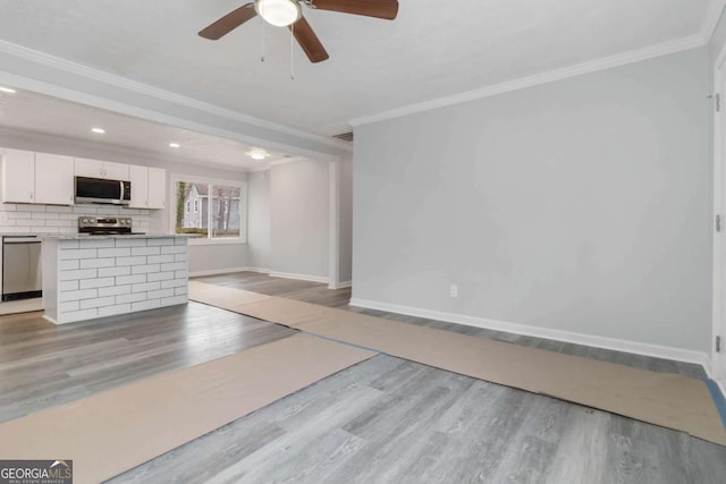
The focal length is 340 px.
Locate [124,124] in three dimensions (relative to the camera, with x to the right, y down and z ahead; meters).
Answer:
(-3.30, -1.63, 4.68)

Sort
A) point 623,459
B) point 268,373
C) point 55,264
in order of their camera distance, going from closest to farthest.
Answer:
point 623,459
point 268,373
point 55,264

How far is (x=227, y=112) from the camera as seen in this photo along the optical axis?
4.22 meters

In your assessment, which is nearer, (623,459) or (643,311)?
(623,459)

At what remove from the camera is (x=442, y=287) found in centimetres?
394

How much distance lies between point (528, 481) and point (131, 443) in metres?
1.82

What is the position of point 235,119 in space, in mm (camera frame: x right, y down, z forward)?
(-1635, -1570, 4332)

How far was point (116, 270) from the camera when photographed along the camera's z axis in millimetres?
4047

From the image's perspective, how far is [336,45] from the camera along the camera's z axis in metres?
2.75

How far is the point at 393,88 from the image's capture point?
362 cm

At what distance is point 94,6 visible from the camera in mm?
2291

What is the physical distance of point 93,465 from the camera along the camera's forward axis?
4.81 ft

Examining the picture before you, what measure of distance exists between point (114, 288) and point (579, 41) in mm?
5321

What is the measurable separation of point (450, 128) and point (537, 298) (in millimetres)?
2051

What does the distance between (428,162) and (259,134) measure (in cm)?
234

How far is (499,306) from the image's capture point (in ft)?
11.7

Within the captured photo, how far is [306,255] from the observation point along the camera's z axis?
687 cm

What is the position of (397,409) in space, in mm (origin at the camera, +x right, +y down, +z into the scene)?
(203, 987, 1987)

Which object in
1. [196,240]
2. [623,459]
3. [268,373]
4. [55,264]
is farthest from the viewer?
[196,240]

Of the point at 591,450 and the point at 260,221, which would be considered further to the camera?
the point at 260,221

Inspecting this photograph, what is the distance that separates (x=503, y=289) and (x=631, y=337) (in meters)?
1.09

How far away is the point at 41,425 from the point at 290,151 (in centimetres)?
412
